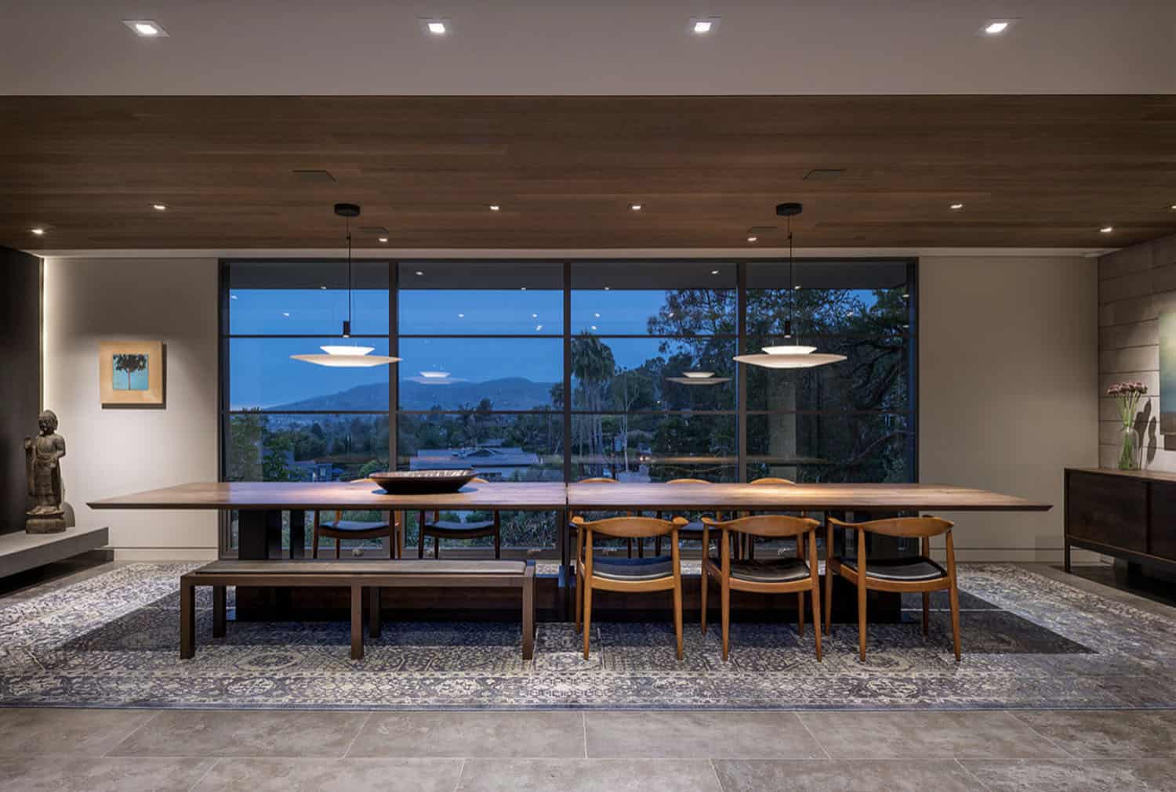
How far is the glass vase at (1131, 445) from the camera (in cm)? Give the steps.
Endpoints: (1132, 425), (1127, 470)
Real span ≈ 38.8 cm
Apparent span = √((1132 - 1127)² + (470 - 425)²) = 45 px
Focal length ≈ 680 px
Distance from the camera = focal length · real span / apparent span = 680 · 38.8 / 45 = 586.3 cm
